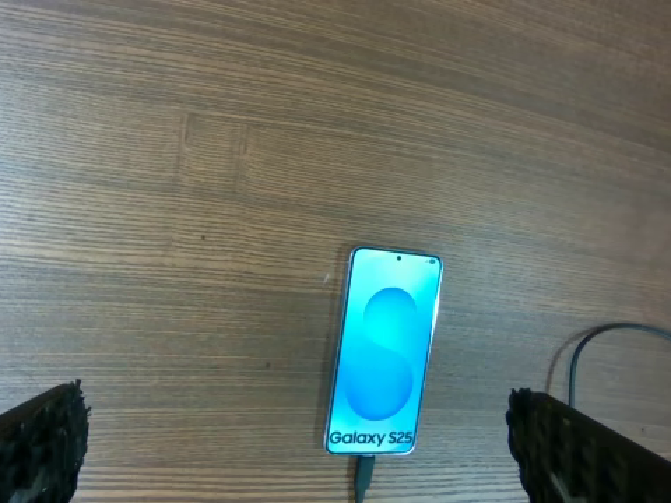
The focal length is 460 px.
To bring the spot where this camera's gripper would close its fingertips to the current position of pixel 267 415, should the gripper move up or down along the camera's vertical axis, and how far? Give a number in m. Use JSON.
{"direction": "down", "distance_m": 0.076}

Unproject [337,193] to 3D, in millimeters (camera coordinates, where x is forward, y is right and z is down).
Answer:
(306, 1, -39)

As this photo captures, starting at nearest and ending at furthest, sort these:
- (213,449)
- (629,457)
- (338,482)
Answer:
(629,457)
(213,449)
(338,482)

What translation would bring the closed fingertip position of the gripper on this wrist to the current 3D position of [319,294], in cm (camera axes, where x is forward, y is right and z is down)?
(21.2, -0.4, -0.5)

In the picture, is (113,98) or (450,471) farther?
(450,471)

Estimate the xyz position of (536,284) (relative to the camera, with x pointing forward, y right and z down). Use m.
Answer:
(0.369, 0.159, 0.026)

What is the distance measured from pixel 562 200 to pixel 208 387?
304 mm

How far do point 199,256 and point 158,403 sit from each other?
0.313 ft

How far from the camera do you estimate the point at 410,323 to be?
1.055ft

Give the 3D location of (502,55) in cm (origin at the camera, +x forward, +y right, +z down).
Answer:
(34.1, 12.3, -14.5)

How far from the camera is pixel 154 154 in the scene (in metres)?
0.264

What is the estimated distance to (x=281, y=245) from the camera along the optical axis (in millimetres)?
295

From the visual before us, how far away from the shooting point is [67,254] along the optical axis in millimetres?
252

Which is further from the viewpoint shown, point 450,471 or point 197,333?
point 450,471

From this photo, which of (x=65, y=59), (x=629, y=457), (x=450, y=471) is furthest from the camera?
(x=450, y=471)

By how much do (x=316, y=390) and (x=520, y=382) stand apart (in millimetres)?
173

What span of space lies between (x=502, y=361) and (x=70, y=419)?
0.337 meters

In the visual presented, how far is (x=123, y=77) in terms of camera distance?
0.837 feet

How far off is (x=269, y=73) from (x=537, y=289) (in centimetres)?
26.3

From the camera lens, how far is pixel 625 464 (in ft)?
0.226

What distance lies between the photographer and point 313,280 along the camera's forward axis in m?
0.305

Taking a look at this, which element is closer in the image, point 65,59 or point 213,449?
point 65,59

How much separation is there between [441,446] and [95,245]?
285mm

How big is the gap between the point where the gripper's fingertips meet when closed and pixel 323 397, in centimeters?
22.9

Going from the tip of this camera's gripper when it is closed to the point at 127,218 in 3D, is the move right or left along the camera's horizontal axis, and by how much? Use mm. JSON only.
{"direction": "left", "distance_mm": 116}

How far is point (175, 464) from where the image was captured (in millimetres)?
282

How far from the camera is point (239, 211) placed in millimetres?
284
